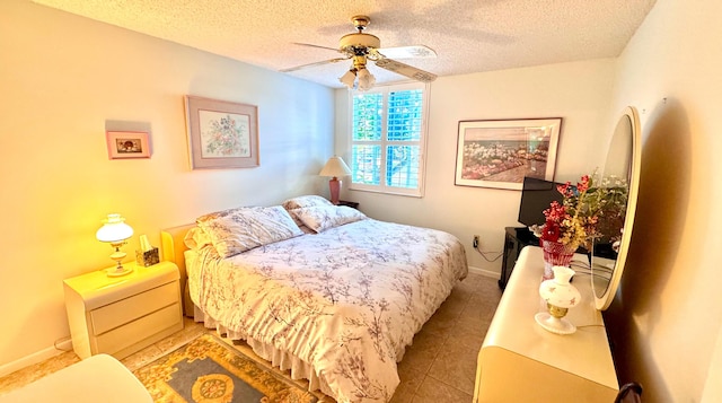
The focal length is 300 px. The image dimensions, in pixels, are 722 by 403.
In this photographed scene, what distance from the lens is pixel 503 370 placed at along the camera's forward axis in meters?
1.06

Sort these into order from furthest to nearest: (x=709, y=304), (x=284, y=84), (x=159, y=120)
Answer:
(x=284, y=84), (x=159, y=120), (x=709, y=304)

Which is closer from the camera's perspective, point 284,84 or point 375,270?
point 375,270

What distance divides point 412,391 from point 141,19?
10.2ft

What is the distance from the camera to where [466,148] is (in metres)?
3.45

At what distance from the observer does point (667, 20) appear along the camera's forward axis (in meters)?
1.46

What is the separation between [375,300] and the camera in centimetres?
177

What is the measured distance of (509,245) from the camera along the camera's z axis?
301 centimetres

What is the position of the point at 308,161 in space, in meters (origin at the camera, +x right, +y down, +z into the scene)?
(-0.72, -0.54, 4.05)

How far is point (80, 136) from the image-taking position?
2.11 metres

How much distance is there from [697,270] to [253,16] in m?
2.47

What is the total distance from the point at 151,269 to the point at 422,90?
3335 millimetres

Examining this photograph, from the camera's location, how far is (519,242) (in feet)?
8.93

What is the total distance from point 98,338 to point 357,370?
5.85 ft

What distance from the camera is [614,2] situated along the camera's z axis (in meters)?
1.71

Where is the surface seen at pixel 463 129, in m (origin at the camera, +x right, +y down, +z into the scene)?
(1.19, -0.84, 3.44)

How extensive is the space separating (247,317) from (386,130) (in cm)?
284

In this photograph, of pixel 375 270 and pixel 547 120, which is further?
pixel 547 120

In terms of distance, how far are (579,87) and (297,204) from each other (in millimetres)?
3094

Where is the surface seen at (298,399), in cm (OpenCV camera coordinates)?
(-38, 119, 178)

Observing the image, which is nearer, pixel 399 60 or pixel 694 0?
pixel 694 0

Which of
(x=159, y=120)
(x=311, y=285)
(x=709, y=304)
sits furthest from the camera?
(x=159, y=120)

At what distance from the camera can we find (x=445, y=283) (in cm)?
251
